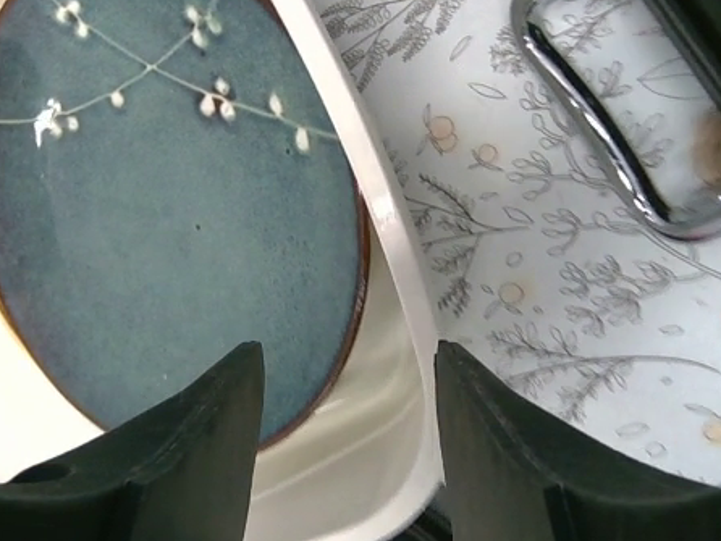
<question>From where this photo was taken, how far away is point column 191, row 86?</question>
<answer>About 24.5 centimetres from the camera.</answer>
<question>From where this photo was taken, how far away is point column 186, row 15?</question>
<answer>About 23.1 centimetres from the camera.</answer>
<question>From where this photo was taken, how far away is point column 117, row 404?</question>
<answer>About 29.2 centimetres from the camera.</answer>
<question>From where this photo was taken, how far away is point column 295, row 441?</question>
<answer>About 28.8 centimetres from the camera.</answer>
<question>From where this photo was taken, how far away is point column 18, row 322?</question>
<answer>About 30.5 centimetres from the camera.</answer>
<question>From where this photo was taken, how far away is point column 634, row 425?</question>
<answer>About 24.3 centimetres from the camera.</answer>
